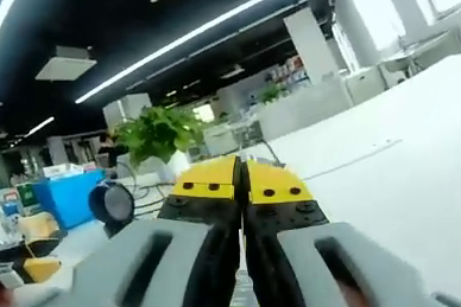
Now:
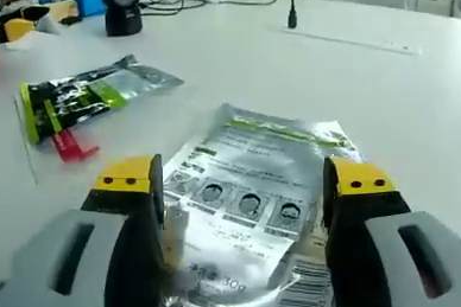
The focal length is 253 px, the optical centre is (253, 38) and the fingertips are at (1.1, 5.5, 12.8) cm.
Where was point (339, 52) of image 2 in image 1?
[347, 177]
